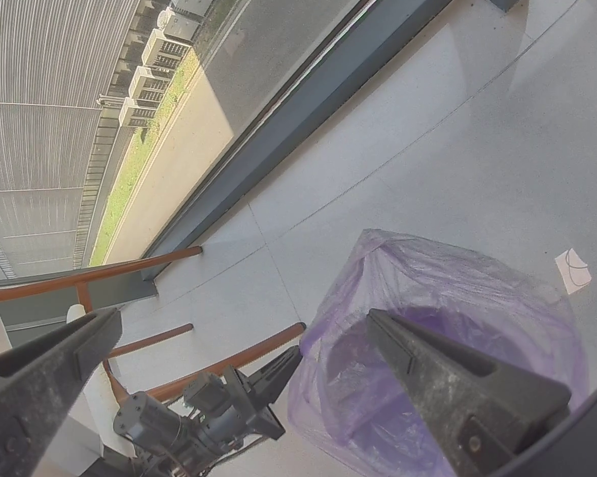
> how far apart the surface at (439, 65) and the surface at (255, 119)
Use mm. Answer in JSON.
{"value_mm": 344}
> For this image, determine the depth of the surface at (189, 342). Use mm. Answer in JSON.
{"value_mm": 929}
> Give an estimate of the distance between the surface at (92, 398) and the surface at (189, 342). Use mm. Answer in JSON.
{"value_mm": 686}
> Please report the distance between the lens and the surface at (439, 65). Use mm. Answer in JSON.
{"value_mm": 320}
